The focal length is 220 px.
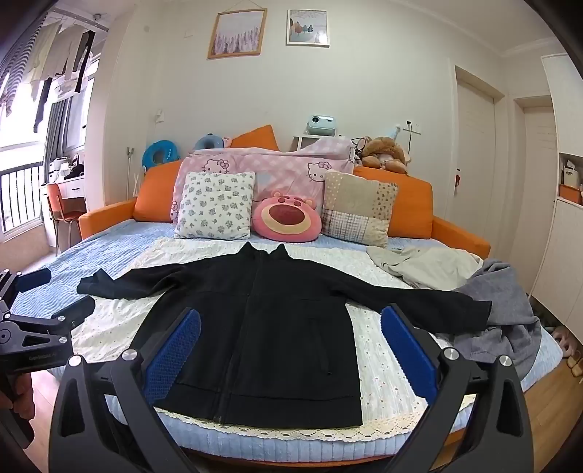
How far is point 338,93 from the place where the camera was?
4.475ft

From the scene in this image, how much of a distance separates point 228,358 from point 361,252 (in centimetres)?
80.9

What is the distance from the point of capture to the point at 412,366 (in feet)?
0.26

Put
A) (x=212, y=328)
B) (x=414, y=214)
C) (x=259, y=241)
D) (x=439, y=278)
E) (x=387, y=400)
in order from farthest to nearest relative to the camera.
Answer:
(x=414, y=214), (x=259, y=241), (x=439, y=278), (x=212, y=328), (x=387, y=400)

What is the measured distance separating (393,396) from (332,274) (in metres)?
0.46

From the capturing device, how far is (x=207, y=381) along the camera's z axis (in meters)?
0.33

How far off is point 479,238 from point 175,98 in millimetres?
2338

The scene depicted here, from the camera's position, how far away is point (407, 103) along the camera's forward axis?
4.392 feet

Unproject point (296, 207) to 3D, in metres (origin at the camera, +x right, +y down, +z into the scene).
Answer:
(0.025, -0.175, 1.130)

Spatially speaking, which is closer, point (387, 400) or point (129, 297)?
point (387, 400)

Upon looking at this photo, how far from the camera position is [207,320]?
0.49 m

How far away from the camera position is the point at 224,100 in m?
1.40

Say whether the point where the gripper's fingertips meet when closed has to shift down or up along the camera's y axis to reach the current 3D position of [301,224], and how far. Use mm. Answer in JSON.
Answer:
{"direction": "up", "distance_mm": 124}

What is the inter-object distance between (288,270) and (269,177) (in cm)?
70.5

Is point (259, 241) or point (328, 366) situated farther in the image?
point (259, 241)

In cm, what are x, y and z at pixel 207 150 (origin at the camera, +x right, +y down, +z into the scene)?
(-55.2, -60.8, 132.8)

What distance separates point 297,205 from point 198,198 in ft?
1.71

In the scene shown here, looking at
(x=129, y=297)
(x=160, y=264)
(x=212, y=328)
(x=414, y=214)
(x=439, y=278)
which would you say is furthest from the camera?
(x=414, y=214)

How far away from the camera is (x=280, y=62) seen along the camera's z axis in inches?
51.10

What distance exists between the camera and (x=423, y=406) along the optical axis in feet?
0.88

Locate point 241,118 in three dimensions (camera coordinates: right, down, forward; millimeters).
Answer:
(-364, -915, 1445)

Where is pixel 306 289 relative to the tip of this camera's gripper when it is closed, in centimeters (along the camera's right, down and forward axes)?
(4.2, 10.1, 50.4)

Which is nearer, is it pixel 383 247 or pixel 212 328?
pixel 212 328

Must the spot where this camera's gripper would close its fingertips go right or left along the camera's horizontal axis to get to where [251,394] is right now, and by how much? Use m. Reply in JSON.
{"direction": "left", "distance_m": 0.068}

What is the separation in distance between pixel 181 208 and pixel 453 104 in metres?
2.25

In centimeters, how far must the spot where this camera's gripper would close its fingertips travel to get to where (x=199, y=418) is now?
31.9

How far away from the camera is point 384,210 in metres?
1.10
